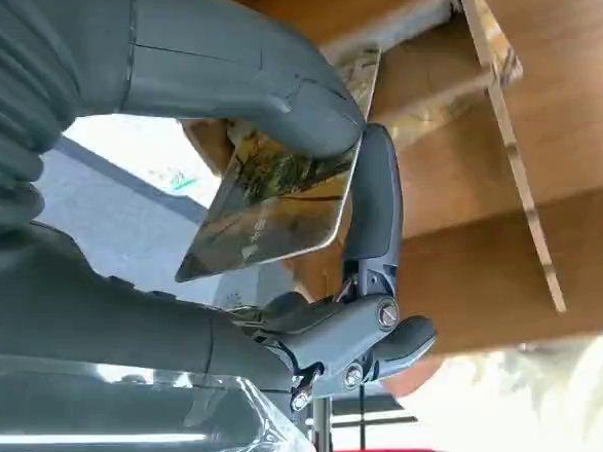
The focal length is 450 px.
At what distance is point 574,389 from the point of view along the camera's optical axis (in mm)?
578

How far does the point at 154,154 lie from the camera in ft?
0.827

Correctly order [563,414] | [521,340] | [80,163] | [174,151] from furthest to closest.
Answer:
1. [80,163]
2. [563,414]
3. [174,151]
4. [521,340]

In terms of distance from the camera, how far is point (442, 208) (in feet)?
0.750

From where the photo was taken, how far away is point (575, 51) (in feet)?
0.512

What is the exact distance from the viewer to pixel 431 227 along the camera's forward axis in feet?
0.792

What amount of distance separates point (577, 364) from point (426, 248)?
0.503 metres

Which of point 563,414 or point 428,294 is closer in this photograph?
point 428,294

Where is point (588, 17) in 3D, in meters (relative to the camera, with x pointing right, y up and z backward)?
(0.101, 0.074, -0.147)

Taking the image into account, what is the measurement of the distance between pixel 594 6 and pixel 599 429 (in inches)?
24.30

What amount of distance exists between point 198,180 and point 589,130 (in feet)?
0.675

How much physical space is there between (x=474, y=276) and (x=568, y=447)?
51.6 centimetres

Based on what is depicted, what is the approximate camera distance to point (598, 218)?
19.3cm

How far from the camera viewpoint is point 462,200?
0.221 m

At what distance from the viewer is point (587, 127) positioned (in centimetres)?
17.6

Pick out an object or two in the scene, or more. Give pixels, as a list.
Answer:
- glossy printed card [271,204]

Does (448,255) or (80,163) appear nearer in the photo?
(448,255)

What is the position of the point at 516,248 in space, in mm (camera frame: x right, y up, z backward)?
(107, -11, -211)
